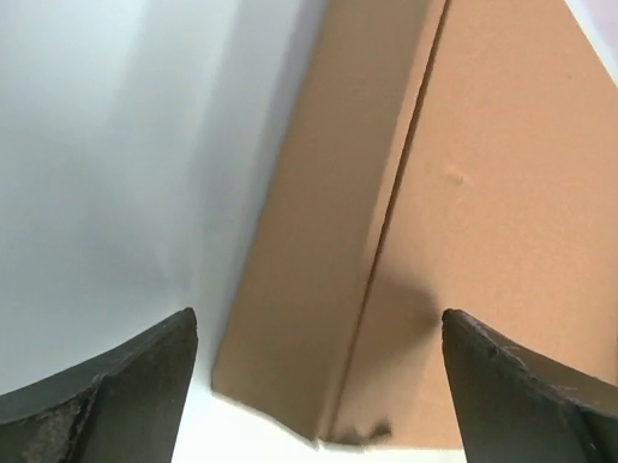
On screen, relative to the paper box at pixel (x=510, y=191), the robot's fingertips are lower.
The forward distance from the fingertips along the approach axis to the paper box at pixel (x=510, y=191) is 0.042 meters.
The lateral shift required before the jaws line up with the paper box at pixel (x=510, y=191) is 0.067 meters right.
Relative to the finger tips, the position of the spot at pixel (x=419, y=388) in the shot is lower.
